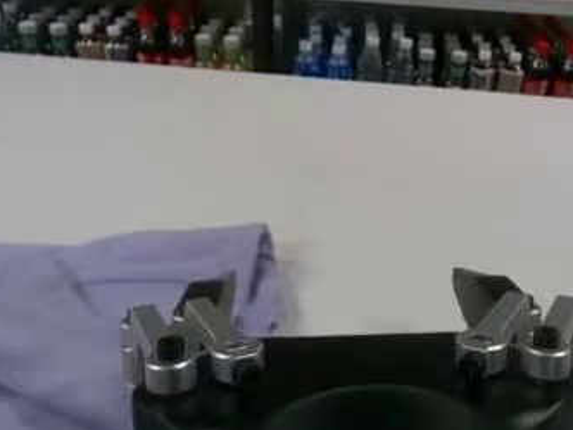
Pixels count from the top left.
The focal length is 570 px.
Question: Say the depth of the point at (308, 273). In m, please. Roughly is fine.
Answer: It's about 0.35 meters away.

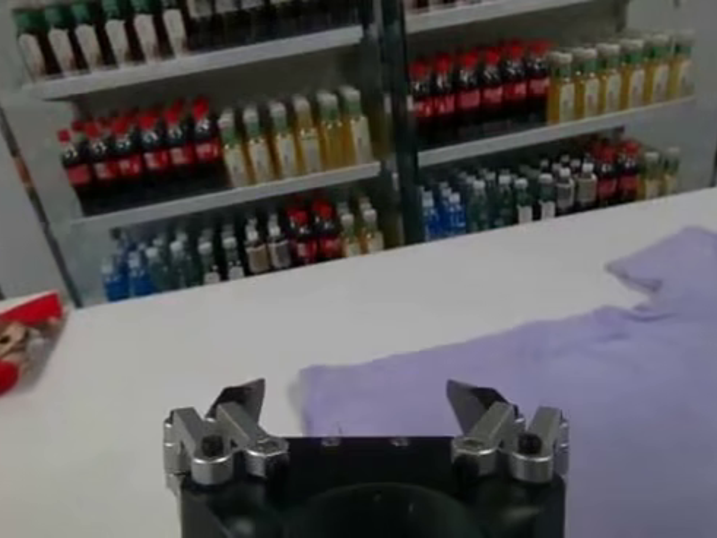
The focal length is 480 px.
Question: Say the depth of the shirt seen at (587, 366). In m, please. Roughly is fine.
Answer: It's about 0.39 meters away.

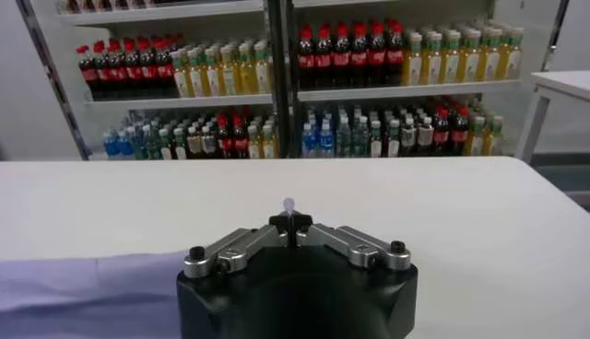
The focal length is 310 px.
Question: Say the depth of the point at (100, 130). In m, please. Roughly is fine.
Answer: It's about 1.51 meters away.

